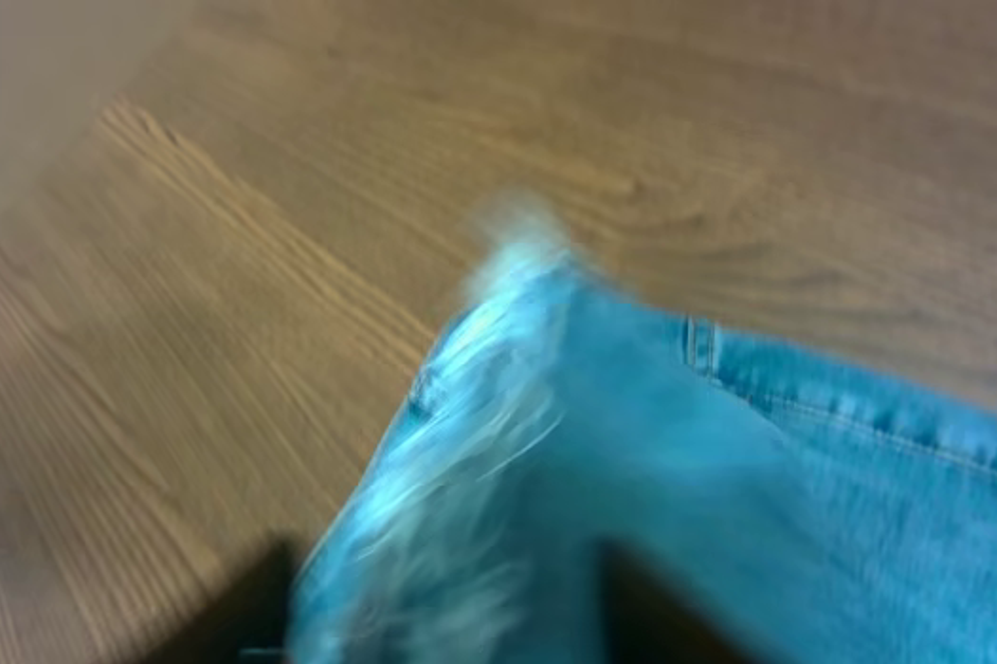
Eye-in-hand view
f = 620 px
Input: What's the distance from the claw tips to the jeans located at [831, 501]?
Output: About 18.6 cm.
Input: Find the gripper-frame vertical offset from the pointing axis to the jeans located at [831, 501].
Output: Down 7.2 cm.
